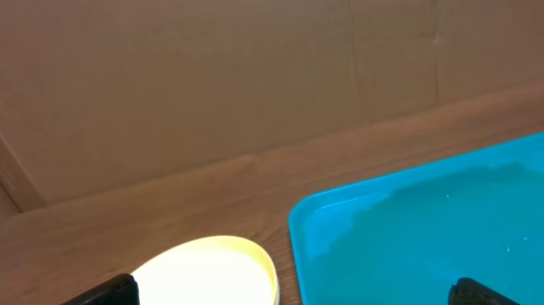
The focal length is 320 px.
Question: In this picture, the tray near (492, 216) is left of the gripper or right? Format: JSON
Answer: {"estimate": "right"}

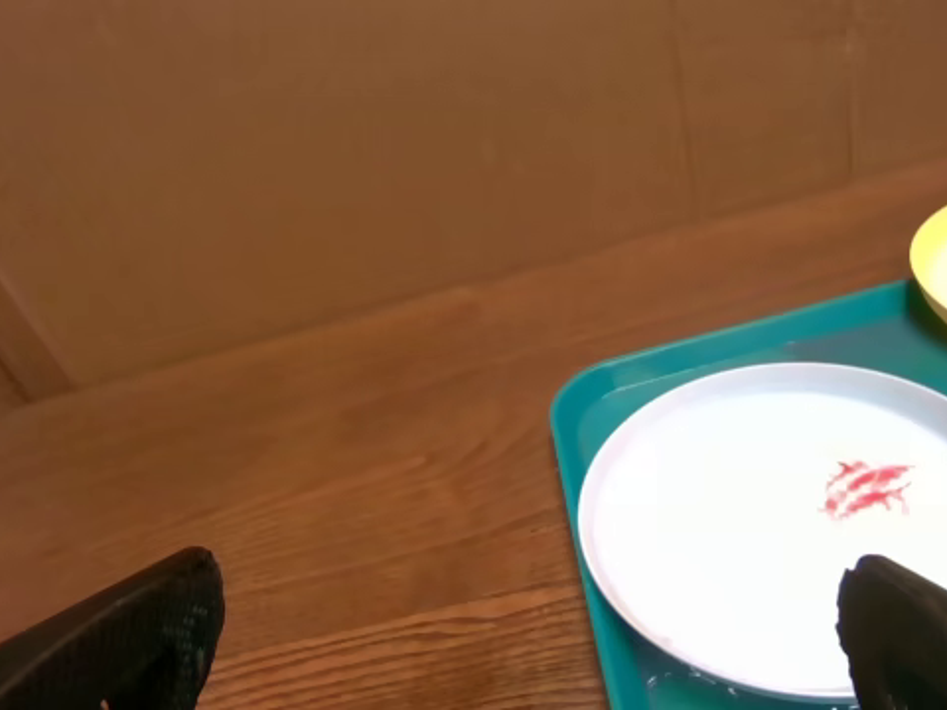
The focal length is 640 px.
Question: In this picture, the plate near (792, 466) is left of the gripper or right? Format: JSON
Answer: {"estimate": "right"}

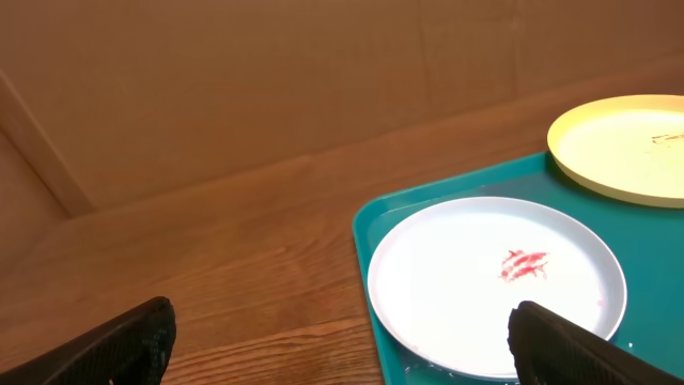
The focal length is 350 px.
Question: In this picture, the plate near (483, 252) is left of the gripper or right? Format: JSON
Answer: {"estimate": "right"}

